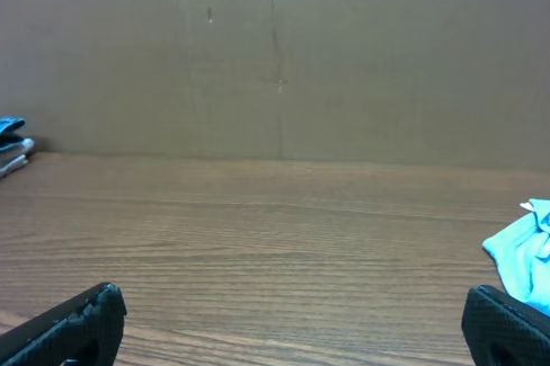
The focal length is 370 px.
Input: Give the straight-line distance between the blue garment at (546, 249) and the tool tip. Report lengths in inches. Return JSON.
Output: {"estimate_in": 15.8}
